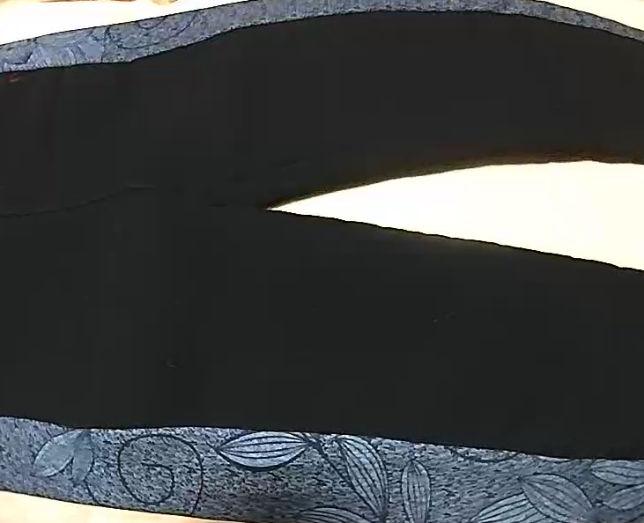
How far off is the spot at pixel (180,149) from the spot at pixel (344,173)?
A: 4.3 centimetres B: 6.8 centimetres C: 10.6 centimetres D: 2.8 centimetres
C
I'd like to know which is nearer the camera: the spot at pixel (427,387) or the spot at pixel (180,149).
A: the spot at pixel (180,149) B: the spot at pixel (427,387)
B
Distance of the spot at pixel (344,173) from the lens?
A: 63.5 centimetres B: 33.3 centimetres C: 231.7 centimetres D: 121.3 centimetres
B
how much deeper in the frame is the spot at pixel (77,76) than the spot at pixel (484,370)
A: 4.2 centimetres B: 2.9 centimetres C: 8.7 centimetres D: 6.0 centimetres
C
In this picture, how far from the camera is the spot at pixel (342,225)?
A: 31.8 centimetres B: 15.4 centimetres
A
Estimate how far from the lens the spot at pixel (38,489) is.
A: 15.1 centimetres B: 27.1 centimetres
B
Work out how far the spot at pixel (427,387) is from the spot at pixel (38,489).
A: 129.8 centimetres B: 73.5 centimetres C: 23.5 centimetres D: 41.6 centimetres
C
